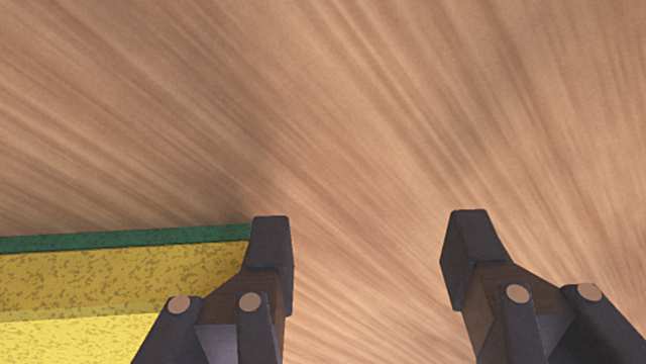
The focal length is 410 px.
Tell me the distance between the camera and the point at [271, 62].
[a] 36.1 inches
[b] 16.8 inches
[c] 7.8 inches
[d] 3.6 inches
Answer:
d
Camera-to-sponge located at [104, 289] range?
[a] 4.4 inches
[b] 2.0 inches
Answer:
a
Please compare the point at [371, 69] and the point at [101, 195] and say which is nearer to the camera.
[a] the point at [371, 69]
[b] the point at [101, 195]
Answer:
a
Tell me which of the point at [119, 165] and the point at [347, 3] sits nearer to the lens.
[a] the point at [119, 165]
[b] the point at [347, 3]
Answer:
b
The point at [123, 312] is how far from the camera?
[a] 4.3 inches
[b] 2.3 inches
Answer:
a
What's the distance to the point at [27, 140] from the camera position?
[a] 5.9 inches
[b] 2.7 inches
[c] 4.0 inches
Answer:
c
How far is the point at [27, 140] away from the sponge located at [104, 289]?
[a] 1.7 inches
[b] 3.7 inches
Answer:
a
